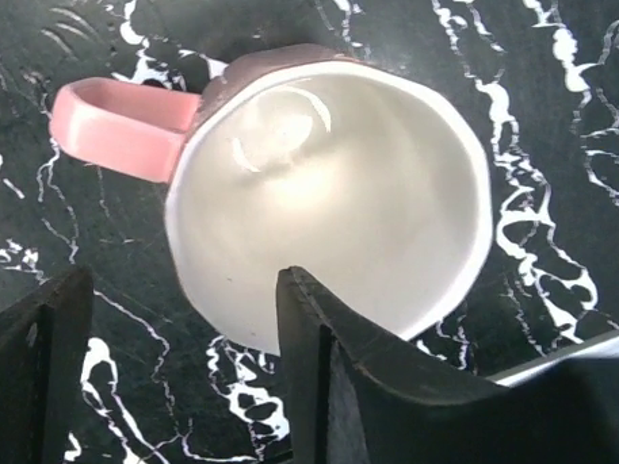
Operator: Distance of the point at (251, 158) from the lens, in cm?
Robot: Around 24.4 cm.
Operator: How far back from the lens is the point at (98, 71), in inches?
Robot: Estimated at 9.1 in.
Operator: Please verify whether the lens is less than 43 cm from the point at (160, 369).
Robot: Yes
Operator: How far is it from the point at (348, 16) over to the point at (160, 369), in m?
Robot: Approximately 0.189 m.
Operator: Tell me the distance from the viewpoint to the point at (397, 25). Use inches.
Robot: I'd estimate 9.7 in.
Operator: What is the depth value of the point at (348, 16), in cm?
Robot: It's about 24.2 cm away.
